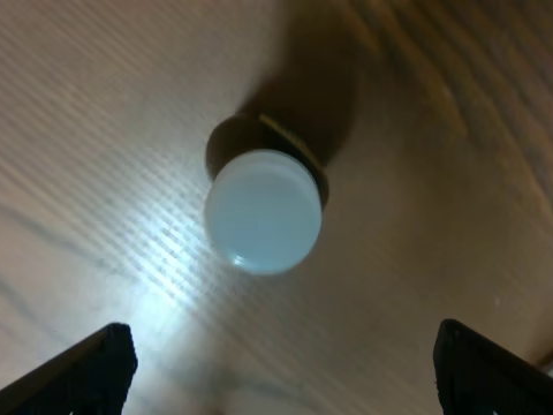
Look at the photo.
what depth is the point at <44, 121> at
Roughly 19.6 centimeters.
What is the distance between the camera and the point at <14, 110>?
Roughly 19.4 centimeters.
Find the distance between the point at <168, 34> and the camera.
Roughly 18.5 centimeters.
